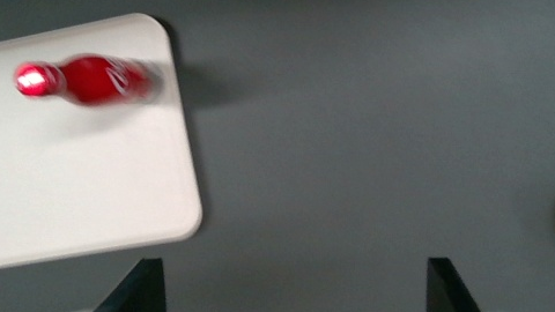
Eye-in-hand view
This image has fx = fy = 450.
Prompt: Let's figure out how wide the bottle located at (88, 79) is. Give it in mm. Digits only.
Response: 44

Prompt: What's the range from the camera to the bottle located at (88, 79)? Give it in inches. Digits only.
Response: 15.5

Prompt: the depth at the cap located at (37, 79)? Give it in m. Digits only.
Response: 0.353

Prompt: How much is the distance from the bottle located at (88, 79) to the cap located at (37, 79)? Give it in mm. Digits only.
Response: 46

